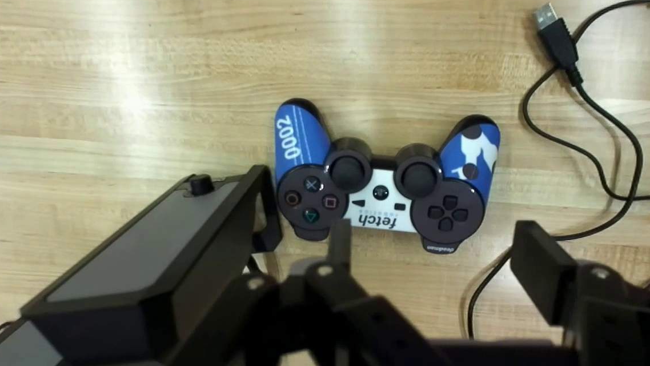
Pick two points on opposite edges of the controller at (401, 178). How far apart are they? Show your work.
Real size ≈ 13.8 cm
Opposite edges: (275, 167), (489, 187)
Size in the image = √((489 − 275)² + (187 − 167)²) = 215 px
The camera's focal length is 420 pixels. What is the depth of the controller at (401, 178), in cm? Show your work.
Distance = focal length × real size ÷ size in the image = 420 × 13.8 ÷ 215 = 27.0 cm
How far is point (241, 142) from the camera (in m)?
0.314
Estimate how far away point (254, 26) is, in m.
0.291
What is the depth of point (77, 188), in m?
0.330
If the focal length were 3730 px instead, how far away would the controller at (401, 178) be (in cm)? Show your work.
Distance = focal length × real size ÷ size in the image = 3730 × 13.8 ÷ 215 = 239.4 cm
